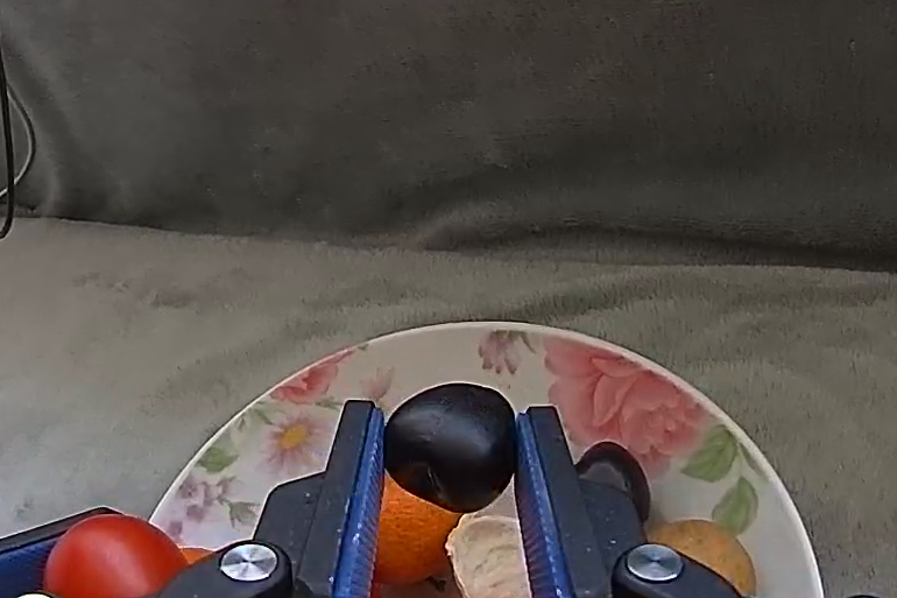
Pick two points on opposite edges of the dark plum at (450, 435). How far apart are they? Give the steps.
Physical size ≈ 2.3 cm
Edges: (450, 384), (450, 511)
Size in pixels = 511 − 384 = 127 px
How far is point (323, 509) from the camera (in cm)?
8.9
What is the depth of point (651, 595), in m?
0.073
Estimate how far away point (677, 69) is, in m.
0.193
